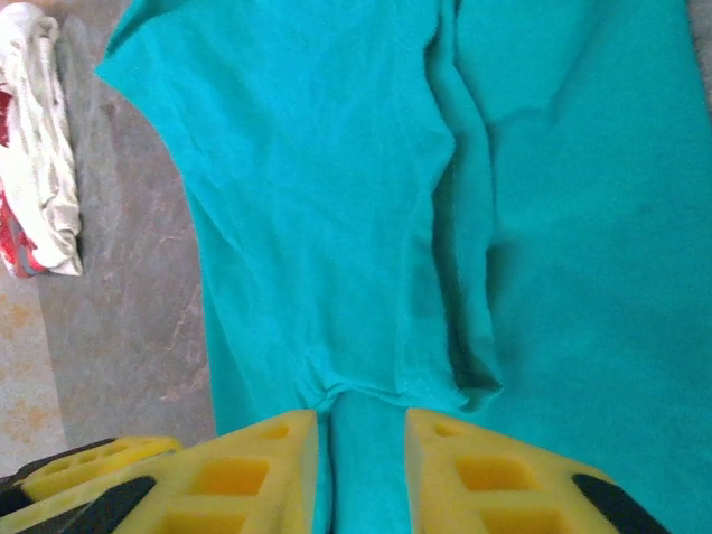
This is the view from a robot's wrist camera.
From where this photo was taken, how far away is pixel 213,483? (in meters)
0.071m
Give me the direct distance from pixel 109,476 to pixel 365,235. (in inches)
5.7in
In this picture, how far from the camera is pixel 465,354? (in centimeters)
13.4cm
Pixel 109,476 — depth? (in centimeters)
18.0cm
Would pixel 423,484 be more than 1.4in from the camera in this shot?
Yes
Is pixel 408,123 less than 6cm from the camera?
No
